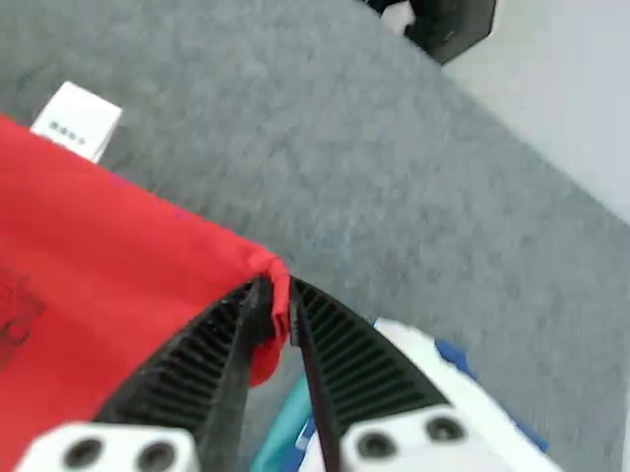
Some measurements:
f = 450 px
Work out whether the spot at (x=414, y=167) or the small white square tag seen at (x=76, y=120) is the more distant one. The spot at (x=414, y=167)
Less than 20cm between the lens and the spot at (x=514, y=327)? No
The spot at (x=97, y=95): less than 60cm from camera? Yes
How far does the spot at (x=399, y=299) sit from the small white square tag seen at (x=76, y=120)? 24.6cm
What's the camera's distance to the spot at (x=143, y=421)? 8.1cm
